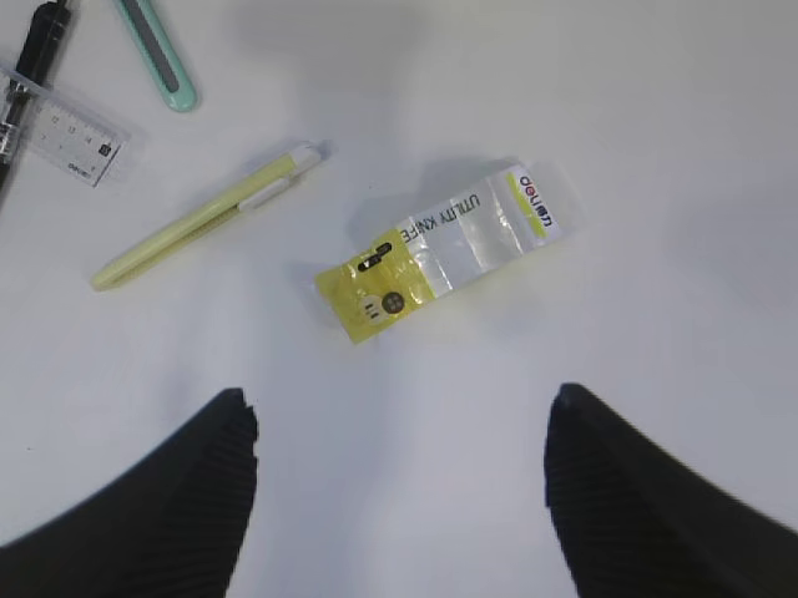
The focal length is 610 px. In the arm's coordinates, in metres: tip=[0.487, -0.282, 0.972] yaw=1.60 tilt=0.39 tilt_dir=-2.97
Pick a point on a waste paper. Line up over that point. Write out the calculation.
Waste paper: at (438, 251)
Going straight down, the gripper lands at: (411, 313)
Error right in the image ≈ 0.013 m
Error up in the image ≈ 0.032 m
Image right, in the arm's axes = (cos(yaw), sin(yaw)) = (cos(1.60), sin(1.60)) = (-0.029, 1.000)
Image up, in the arm's axes = (-sin(yaw), cos(yaw)) = (-1.000, -0.029)
Move = error right × image right + error up × image up = 0.013 × (-0.029, 1.000) + 0.032 × (-1.000, -0.029) = (-0.032, 0.012) m
Goal = tip + move = (0.487, -0.282) + (-0.032, 0.012) = (0.455, -0.270) m
Distance to move = √((-0.032)² + 0.012²) = 0.034 m
Lined up already (within 0.02 m)? 0.034 ≥ 0.02, so no
